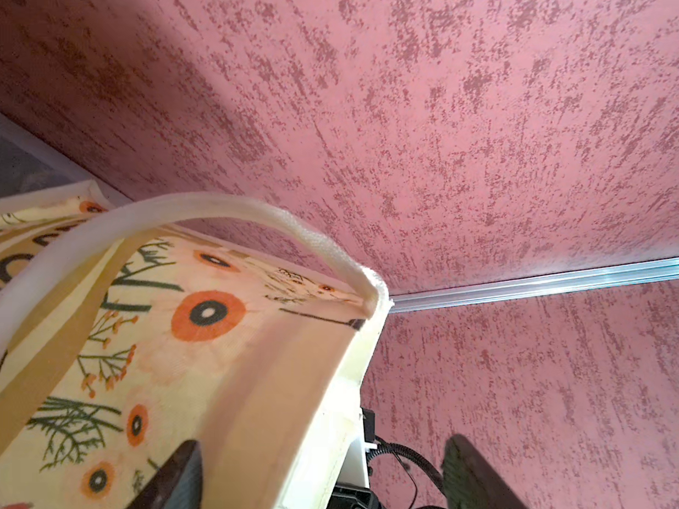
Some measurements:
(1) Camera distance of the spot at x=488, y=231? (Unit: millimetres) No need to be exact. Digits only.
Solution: 616
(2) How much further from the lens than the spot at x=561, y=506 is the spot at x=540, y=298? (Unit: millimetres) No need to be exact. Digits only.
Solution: 134
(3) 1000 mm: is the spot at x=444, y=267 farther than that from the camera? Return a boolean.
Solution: False
